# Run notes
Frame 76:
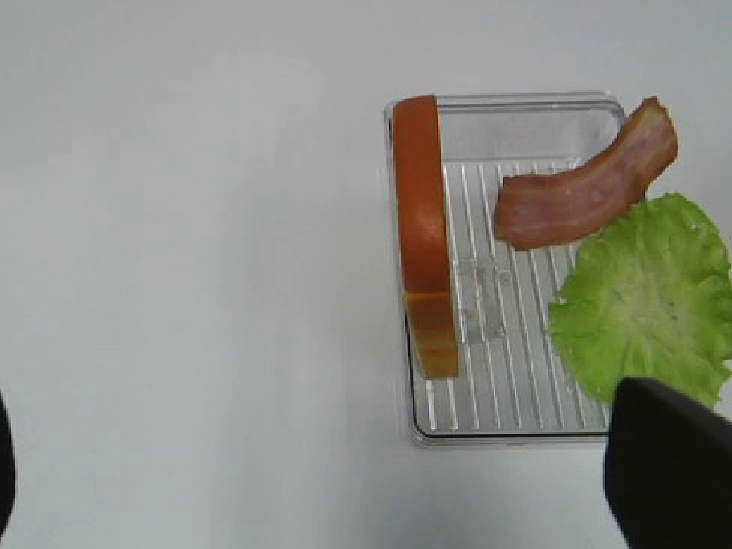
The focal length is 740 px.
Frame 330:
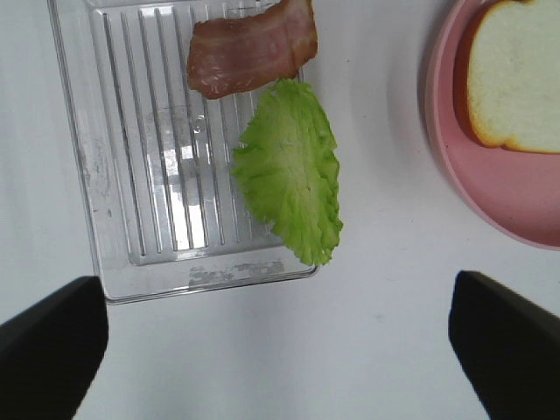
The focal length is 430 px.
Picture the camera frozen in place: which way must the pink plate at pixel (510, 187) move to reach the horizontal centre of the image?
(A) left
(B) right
(A) left
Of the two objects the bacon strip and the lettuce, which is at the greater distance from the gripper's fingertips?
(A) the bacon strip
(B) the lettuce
(A) the bacon strip
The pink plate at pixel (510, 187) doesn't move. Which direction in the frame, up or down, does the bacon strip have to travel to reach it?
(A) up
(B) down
(B) down
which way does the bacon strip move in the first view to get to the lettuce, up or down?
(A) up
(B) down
(B) down
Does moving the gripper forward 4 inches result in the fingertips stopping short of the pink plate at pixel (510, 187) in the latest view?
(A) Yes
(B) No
(A) Yes
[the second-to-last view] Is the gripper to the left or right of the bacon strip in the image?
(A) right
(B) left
(B) left
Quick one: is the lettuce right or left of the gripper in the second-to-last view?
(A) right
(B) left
(A) right
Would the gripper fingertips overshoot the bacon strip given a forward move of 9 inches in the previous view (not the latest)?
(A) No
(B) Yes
(A) No
